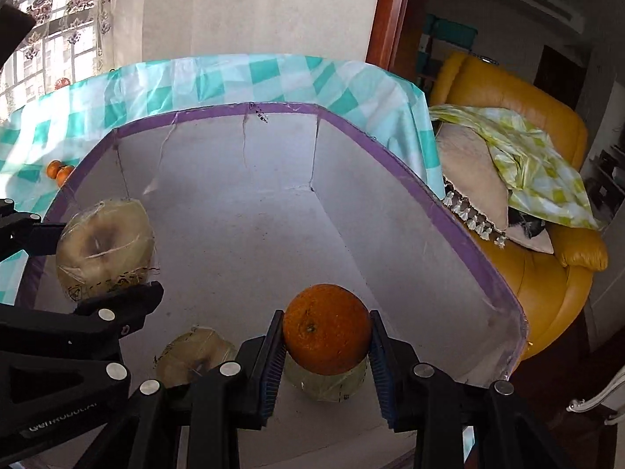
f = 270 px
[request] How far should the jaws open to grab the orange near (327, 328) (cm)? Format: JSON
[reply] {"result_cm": 3.4}
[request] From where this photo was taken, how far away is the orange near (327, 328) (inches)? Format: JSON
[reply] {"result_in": 3.8}
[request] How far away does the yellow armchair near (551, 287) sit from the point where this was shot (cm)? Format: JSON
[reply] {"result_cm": 61.6}
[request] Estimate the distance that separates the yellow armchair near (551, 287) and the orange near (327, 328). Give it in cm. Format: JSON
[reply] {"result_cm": 87.5}
